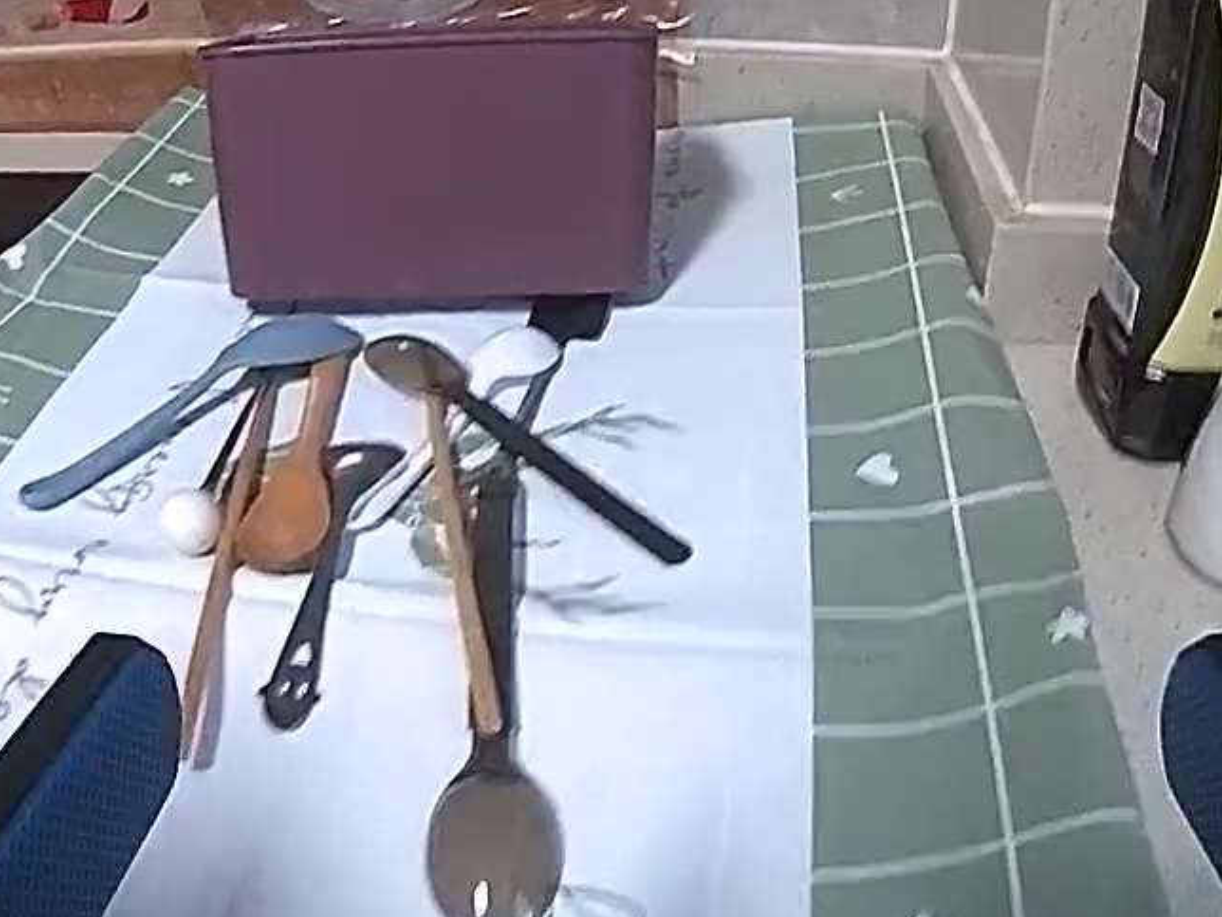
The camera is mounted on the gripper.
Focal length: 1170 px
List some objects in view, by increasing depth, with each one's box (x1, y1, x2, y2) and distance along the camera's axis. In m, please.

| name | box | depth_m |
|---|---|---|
| metal spoon | [159, 385, 252, 556] | 0.351 |
| wooden spoon | [237, 355, 353, 575] | 0.357 |
| metal spoon | [364, 334, 693, 566] | 0.443 |
| blue spoon | [19, 313, 364, 511] | 0.448 |
| metal spoon | [353, 323, 565, 530] | 0.452 |
| purple storage box | [203, 23, 658, 311] | 0.454 |

